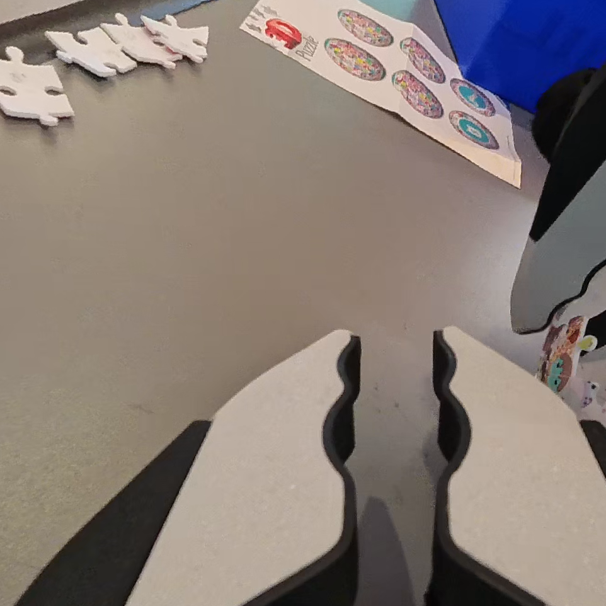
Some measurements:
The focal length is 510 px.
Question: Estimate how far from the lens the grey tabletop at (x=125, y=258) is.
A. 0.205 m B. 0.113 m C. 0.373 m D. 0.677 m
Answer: A

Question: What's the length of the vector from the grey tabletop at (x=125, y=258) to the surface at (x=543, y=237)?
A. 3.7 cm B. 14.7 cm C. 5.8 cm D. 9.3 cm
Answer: B

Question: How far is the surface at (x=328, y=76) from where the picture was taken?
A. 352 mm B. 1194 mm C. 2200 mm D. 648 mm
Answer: A

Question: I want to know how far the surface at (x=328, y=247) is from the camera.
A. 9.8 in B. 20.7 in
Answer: A

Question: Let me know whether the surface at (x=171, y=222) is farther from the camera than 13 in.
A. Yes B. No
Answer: B

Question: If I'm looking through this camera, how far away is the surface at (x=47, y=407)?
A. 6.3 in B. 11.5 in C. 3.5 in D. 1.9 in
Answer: A

